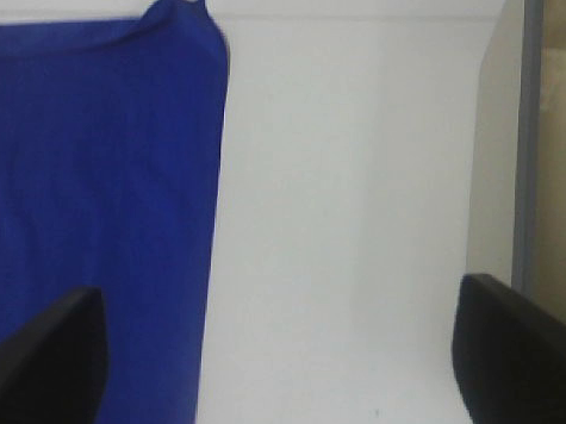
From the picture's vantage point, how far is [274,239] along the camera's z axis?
508mm

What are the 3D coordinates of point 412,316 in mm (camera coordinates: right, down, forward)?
(104, 83, 488)

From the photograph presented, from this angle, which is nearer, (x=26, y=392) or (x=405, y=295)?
(x=26, y=392)

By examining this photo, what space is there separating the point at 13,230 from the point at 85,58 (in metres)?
0.172

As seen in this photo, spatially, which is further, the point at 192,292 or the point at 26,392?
the point at 192,292

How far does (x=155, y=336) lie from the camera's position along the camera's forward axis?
1.622ft

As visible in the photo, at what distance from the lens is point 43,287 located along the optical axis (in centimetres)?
50.8

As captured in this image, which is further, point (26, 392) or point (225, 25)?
point (225, 25)

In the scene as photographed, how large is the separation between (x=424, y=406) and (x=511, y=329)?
40.2cm

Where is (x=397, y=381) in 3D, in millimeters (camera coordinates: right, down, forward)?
(89, 131, 478)

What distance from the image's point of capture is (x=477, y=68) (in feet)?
1.747

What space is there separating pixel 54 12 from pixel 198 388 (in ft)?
1.242

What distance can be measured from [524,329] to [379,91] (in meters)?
0.458

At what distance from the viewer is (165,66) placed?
1.804 feet

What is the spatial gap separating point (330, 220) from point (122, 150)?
197 mm

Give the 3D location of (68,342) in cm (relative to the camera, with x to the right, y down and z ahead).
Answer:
(-3.6, 2.2, 10.2)

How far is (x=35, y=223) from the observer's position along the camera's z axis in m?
0.520

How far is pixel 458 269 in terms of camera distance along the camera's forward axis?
49.4cm

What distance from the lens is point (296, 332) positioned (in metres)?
0.490

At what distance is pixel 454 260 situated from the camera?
49.6 cm

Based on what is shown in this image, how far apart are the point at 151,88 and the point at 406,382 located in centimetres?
33.5
